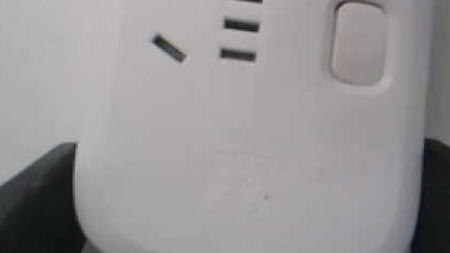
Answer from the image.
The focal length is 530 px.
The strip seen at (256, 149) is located 0.02 m from the end effector's fingertips.
